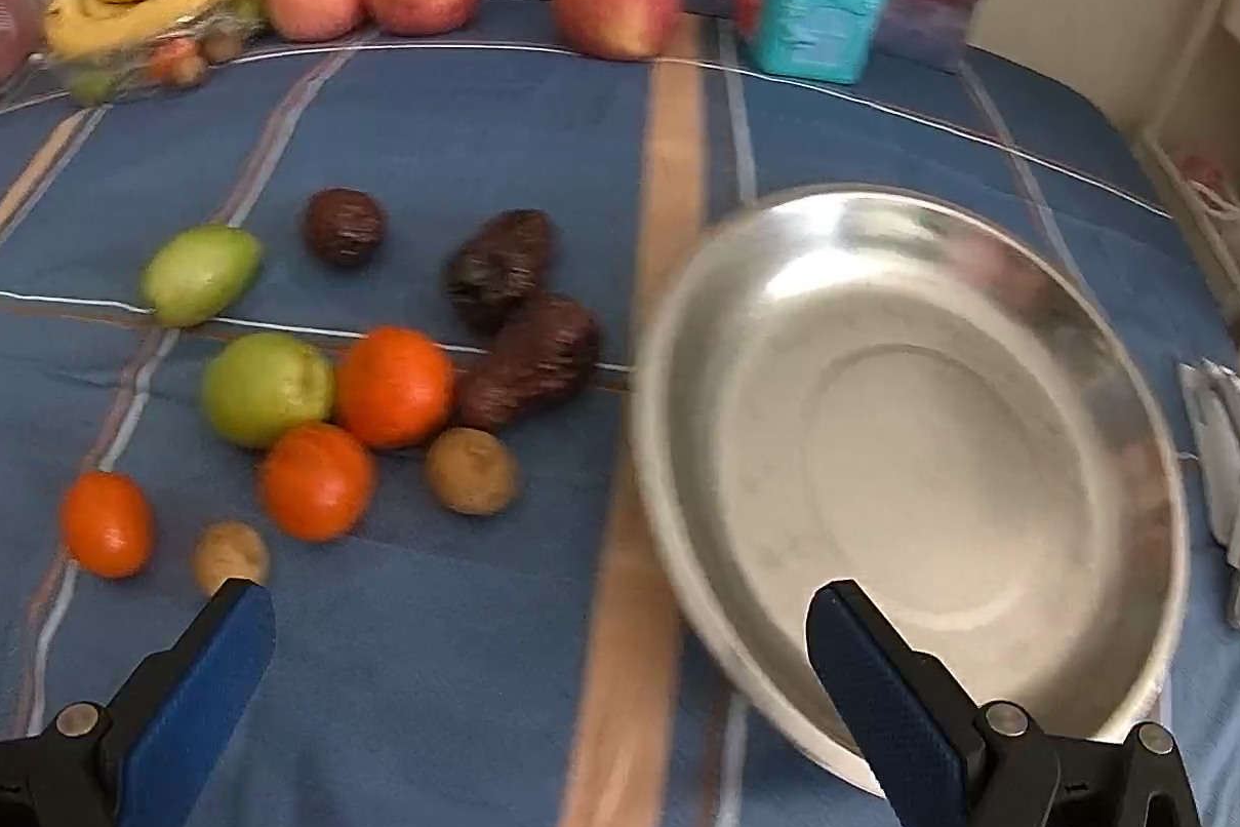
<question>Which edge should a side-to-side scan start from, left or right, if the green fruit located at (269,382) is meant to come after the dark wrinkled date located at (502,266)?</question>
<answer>right</answer>
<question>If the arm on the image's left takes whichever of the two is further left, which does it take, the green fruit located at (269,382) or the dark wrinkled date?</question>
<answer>the green fruit</answer>
